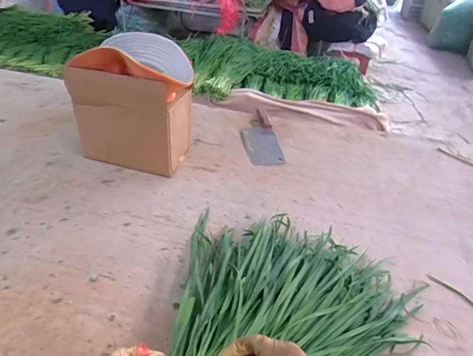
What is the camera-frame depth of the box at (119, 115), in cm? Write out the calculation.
Edges: (63, 78), (192, 102)
Real span parallel to the image plane: about 29.2 cm
Apparent span = sqrt((192 - 63)^2 + (102 - 78)^2) = 131 px
Focal length: about 380 px
Depth = focal length * real span / apparent span = 380 * 29.2 / 131 = 84.7 cm
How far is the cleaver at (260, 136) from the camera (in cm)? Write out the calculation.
Edges: (256, 108), (277, 165)
Real span parallel to the image plane: about 16.3 cm
Apparent span = sqrt((277 - 256)^2 + (165 - 108)^2) = 61 px
Depth = focal length * real span / apparent span = 380 * 16.3 / 61 = 101.5 cm
